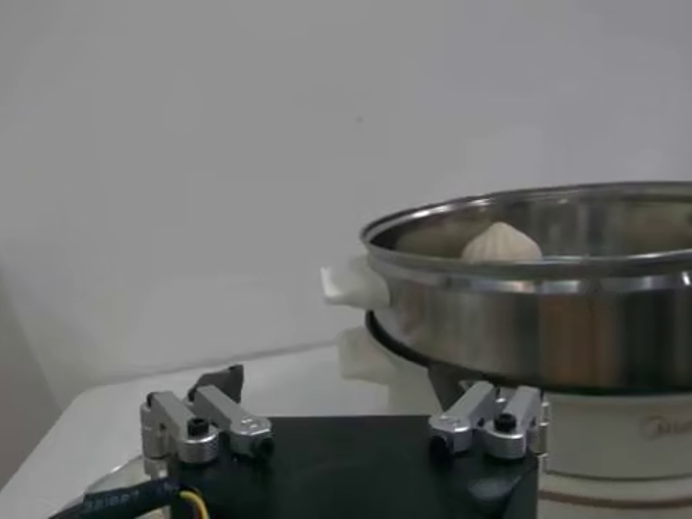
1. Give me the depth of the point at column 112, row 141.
0.599 m
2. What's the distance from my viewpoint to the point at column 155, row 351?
0.671 m
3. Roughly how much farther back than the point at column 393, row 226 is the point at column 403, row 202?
0.246 m
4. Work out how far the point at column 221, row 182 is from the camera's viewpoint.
0.637 m
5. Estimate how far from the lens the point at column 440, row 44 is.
0.649 m
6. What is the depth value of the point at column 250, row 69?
0.612 m
